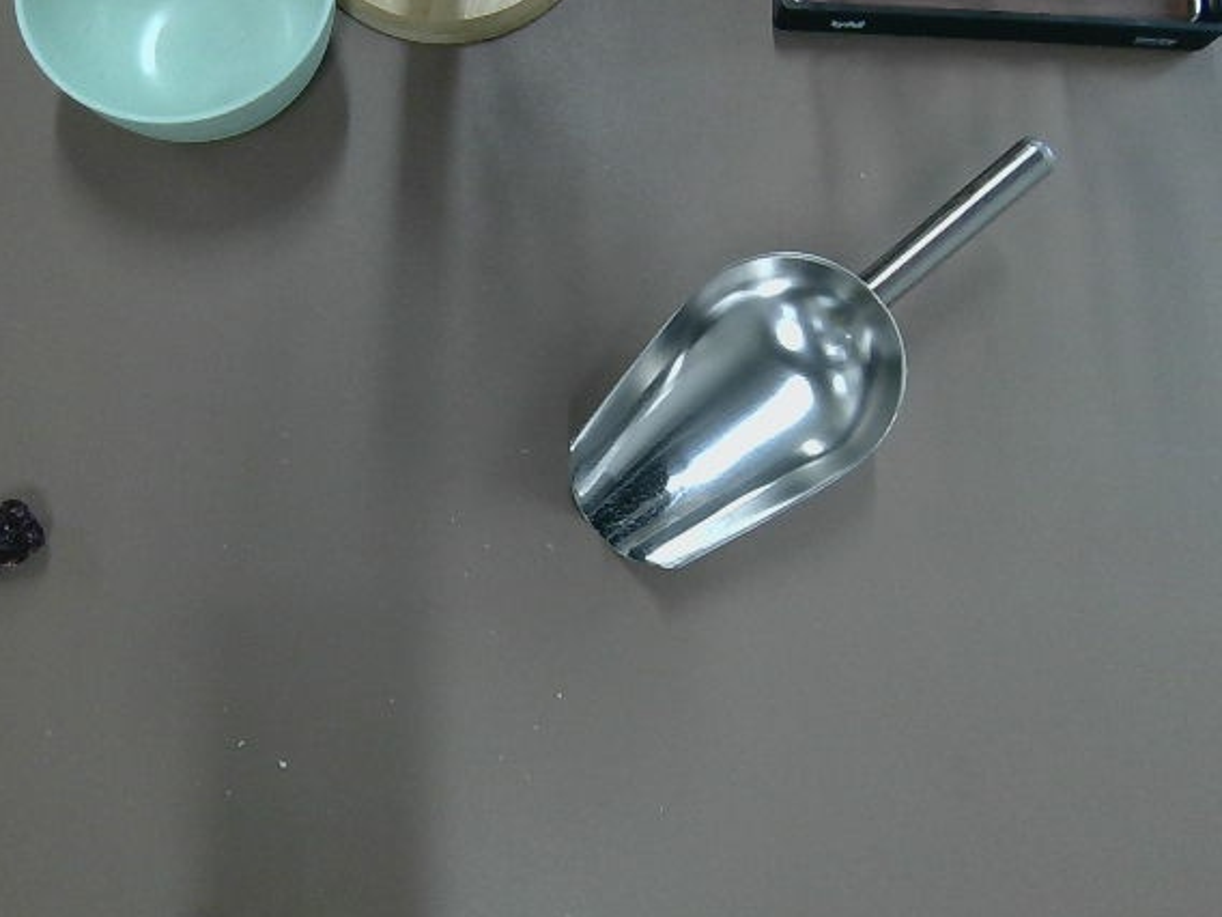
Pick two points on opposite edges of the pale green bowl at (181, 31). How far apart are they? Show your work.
Real size ≈ 12.7 cm
Edge pixels: (22, 33), (330, 33)
Size in the image = 330 − 22 = 308 px
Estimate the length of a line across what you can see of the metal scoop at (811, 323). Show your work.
Real size ≈ 8.8 cm
Edge pixels: (766, 256), (884, 433)
Size in the image = √((884 − 766)² + (433 − 256)²) = 213 px
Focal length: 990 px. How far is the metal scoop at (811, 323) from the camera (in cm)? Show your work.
Depth = focal length × real size / size in the image = 990 × 8.8 / 213 = 40.9 cm
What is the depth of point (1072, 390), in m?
0.447
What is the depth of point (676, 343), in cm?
41.6
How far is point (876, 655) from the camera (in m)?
0.425
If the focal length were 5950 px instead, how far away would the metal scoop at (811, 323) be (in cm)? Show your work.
Depth = focal length × real size / size in the image = 5950 × 8.8 / 213 = 245.8 cm
